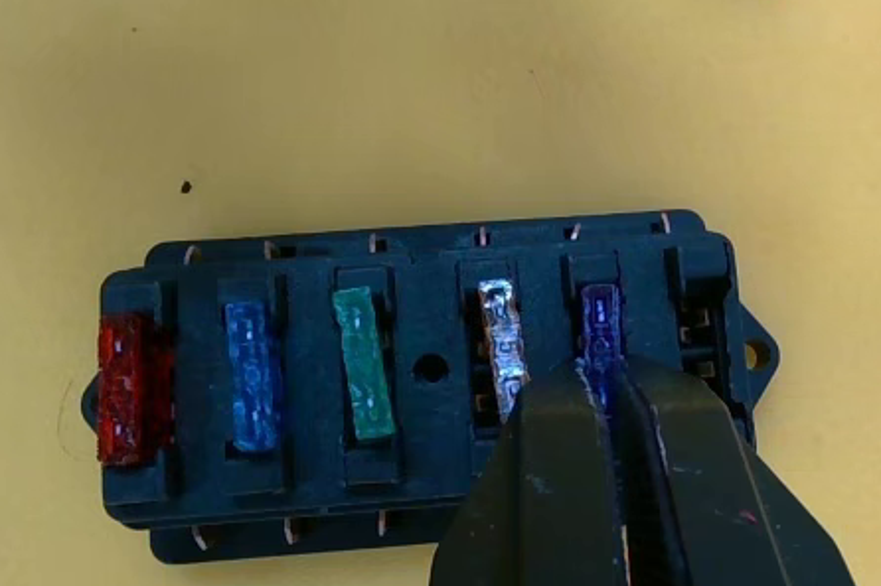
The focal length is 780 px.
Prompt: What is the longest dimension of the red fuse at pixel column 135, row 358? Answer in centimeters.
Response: about 2.0 centimeters

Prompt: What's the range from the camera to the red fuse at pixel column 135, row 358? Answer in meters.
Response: about 0.102 meters

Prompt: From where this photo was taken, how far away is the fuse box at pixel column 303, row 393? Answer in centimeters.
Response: about 10.8 centimeters

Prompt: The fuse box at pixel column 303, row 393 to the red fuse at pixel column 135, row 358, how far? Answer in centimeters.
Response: about 2.2 centimeters

